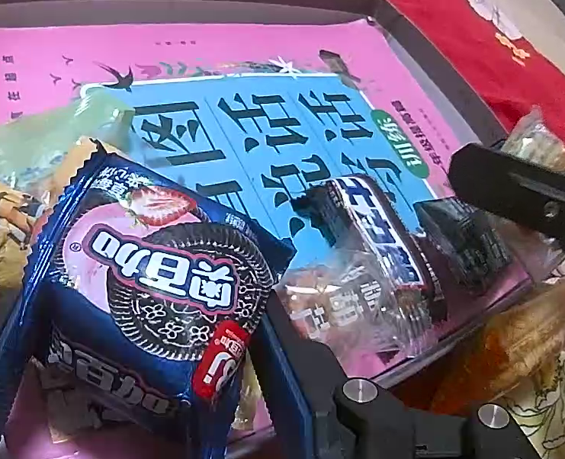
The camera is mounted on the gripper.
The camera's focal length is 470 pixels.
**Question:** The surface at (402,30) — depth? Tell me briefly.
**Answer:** About 32.1 cm from the camera.

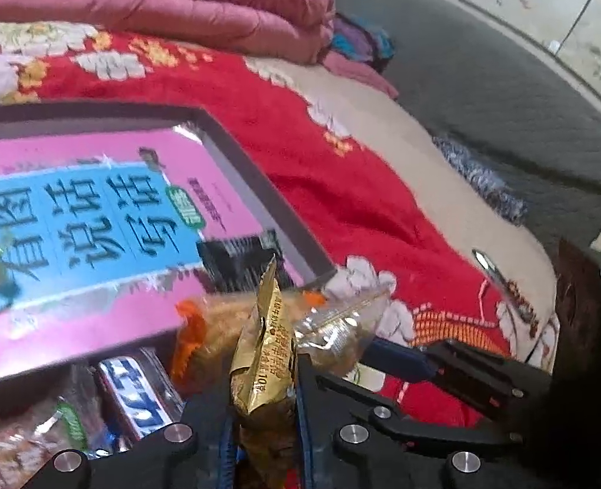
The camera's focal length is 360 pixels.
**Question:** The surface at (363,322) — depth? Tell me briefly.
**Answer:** About 17.1 cm from the camera.

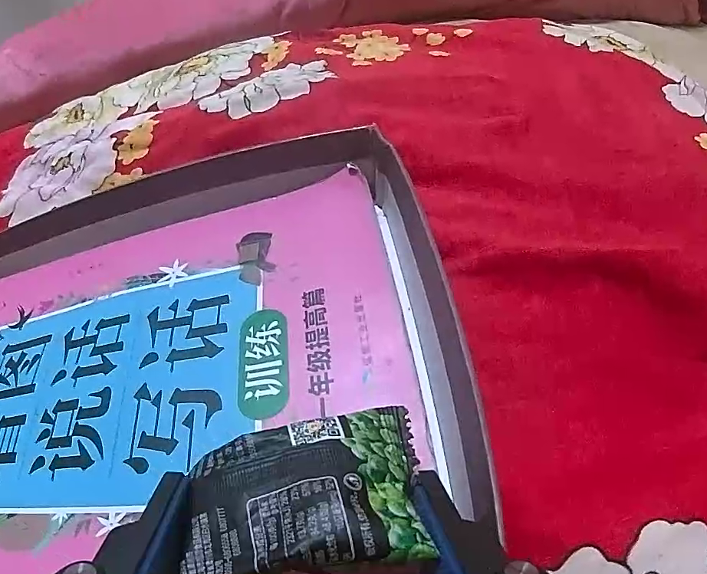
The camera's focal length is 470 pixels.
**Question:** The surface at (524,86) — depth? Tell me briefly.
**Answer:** About 29.3 cm from the camera.

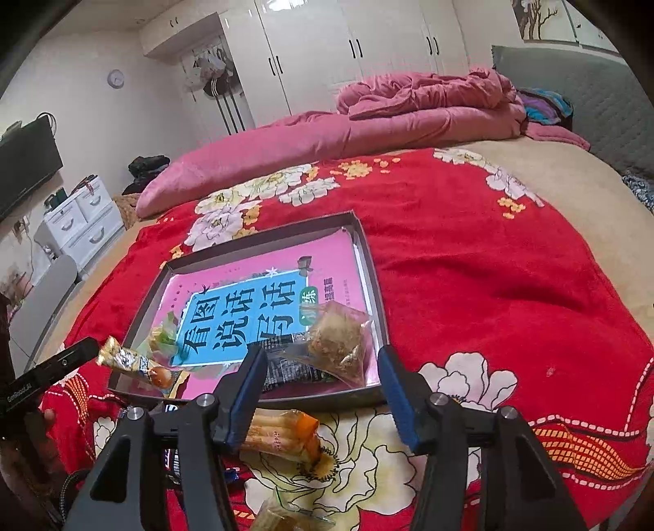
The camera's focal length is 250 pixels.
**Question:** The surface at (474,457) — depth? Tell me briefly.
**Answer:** About 11.1 cm from the camera.

